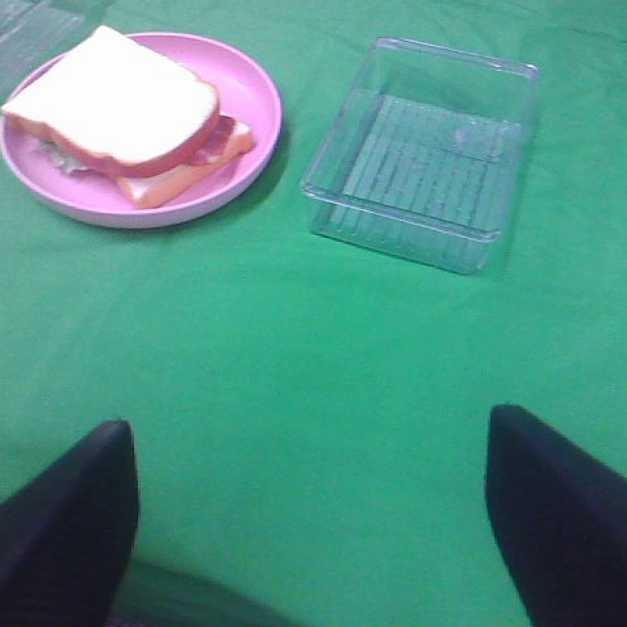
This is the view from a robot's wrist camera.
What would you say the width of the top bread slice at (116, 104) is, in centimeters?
13.0 centimeters.
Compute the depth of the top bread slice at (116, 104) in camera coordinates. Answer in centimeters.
48.0 centimeters.
